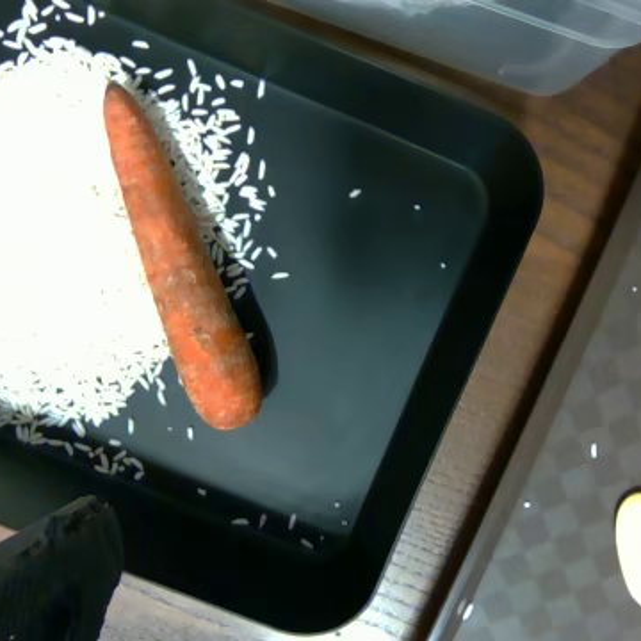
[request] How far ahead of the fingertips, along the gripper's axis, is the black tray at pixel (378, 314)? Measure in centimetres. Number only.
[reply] 13.4
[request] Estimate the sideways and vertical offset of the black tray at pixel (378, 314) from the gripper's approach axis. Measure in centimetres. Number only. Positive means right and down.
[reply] (-0.2, 2.5)
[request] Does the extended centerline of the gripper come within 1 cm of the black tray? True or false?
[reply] false
